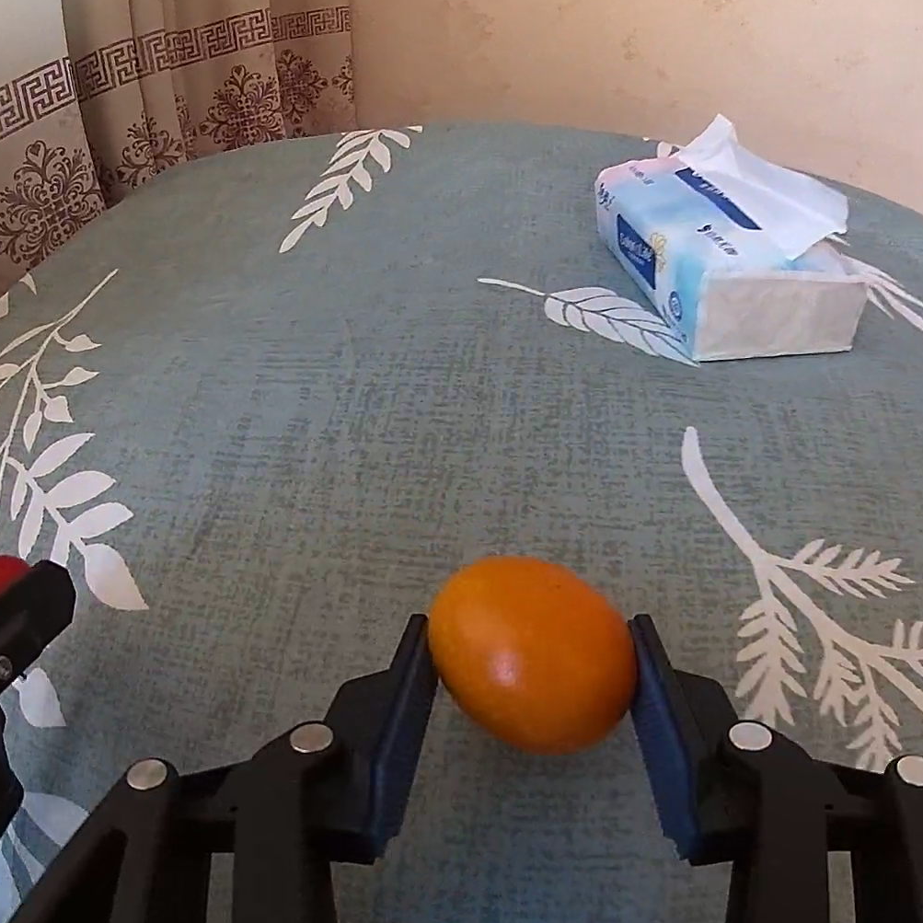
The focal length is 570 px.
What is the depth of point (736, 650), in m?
0.146
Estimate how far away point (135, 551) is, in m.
0.160
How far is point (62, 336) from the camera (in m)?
0.240
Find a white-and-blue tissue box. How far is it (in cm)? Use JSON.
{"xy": [718, 233], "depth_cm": 20.8}
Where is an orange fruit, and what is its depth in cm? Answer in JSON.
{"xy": [529, 644], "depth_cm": 9.6}
